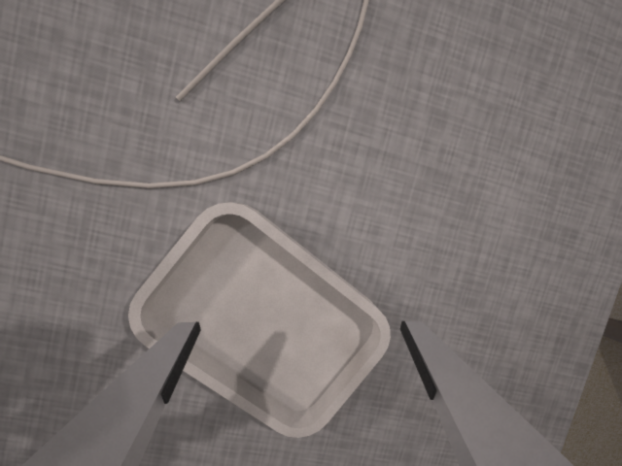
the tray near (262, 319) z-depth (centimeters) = 18.6
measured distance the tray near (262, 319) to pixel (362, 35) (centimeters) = 20.7
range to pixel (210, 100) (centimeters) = 17.1
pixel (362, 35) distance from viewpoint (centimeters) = 17.6
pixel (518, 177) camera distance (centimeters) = 19.8
